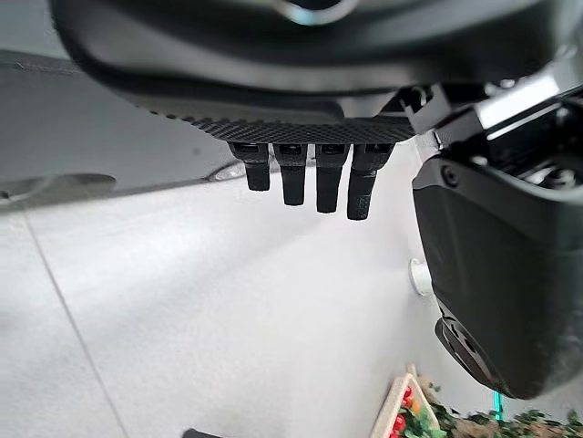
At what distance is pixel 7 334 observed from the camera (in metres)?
0.384

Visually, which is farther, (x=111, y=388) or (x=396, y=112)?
(x=111, y=388)

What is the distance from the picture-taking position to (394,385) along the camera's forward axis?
1167 millimetres

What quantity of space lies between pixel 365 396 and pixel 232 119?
116.9cm

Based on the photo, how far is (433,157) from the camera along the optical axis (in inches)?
2.58

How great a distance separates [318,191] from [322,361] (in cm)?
84.1

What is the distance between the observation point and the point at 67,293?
0.451 m

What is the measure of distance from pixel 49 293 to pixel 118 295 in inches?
3.89

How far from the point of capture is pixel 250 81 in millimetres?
50

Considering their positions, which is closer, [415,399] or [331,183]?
[331,183]

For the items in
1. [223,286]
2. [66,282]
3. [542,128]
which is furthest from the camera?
[223,286]

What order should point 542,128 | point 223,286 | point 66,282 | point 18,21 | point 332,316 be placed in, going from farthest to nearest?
point 332,316, point 223,286, point 66,282, point 18,21, point 542,128

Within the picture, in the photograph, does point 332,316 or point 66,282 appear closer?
point 66,282

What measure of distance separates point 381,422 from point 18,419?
1.031 m

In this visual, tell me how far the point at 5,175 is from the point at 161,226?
1.035 feet

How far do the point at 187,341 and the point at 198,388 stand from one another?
97 mm

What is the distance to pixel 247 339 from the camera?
697mm

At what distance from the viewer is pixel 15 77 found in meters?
0.186

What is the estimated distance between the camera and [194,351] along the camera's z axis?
0.585m

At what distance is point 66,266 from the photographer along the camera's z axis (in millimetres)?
457

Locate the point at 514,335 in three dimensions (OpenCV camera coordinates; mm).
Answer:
(51, 26, 67)

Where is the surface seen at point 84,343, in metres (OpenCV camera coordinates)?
(-0.362, 0.189, 0.448)

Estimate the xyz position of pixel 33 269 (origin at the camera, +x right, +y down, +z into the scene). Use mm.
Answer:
(-425, 65, 425)
